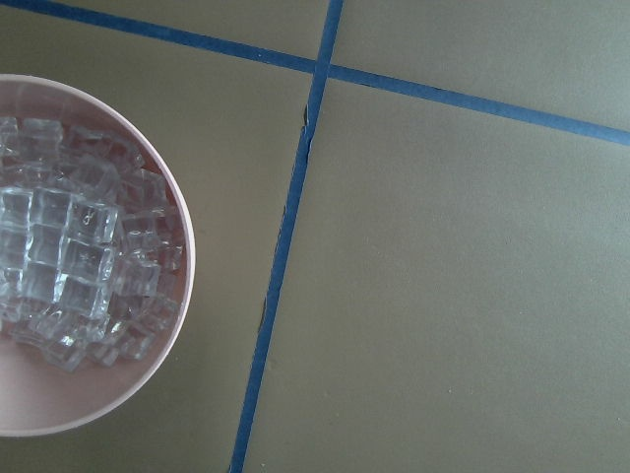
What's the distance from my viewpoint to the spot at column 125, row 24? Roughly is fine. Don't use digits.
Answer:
Thirty-four centimetres
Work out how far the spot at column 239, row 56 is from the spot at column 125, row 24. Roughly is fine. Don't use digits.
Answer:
Nine centimetres
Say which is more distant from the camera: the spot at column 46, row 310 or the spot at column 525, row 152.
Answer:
The spot at column 525, row 152
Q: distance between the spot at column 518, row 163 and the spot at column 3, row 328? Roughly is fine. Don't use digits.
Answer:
Thirty-nine centimetres
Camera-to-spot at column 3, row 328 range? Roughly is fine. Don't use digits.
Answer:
Thirty-one centimetres
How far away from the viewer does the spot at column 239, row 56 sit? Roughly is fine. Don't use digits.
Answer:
Thirty-four centimetres
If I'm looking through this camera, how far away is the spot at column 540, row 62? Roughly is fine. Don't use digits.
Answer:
Thirty-five centimetres
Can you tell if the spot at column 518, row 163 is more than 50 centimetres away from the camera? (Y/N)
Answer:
N
